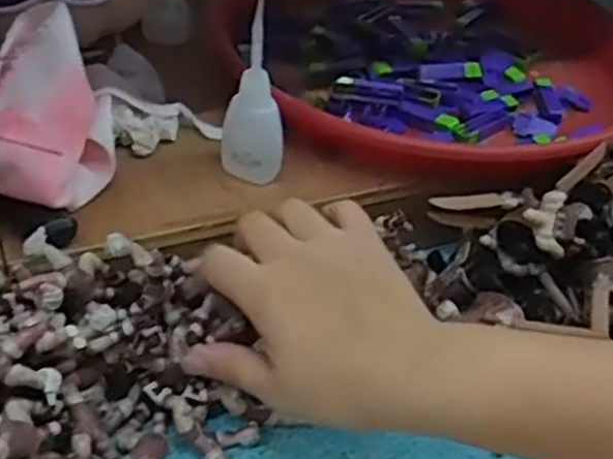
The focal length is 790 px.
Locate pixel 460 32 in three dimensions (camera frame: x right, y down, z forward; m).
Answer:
(0.116, -0.149, 0.592)

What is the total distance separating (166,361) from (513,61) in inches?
12.81

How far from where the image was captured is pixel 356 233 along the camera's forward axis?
15.05 inches

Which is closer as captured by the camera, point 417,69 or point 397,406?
point 397,406

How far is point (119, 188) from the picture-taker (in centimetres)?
44.1

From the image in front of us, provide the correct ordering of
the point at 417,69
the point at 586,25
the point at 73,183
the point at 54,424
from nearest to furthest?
the point at 54,424 < the point at 73,183 < the point at 417,69 < the point at 586,25

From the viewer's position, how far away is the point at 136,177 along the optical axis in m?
0.450

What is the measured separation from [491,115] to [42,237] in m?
0.289

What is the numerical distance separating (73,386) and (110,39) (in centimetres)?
26.3

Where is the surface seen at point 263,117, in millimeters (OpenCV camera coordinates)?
(-23, -61, 432)

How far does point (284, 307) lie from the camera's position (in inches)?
13.50

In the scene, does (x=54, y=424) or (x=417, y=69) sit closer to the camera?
(x=54, y=424)

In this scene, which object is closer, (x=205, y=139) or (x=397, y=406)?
(x=397, y=406)

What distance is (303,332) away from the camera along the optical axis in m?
0.337

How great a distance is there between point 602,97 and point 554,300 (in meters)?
0.181

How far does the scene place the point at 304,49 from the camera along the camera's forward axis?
558 mm

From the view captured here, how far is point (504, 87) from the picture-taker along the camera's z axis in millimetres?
532

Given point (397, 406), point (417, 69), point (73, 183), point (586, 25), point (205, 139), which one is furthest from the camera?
point (586, 25)

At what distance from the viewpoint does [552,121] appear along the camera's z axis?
509 millimetres

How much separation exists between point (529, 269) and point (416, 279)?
6.7 centimetres

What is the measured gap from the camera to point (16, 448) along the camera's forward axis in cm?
32.4

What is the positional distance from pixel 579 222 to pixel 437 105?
0.120 metres

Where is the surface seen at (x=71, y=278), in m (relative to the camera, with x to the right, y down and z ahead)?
(-0.112, 0.023, 0.382)
